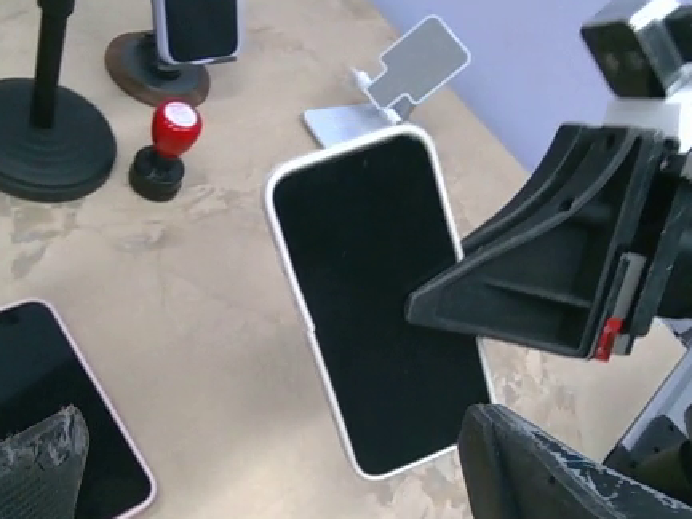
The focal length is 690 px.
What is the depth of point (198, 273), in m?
0.513
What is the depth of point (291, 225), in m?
0.276
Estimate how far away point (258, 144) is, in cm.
61.9
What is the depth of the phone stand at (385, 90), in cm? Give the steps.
True size ≈ 15.6 cm
Edges: (319, 140), (455, 38)
Size in the image = √((455 − 319)² + (140 − 38)²) = 170 px
Depth = focal length × true size / size in the image = 690 × 15.6 / 170 = 63.3 cm
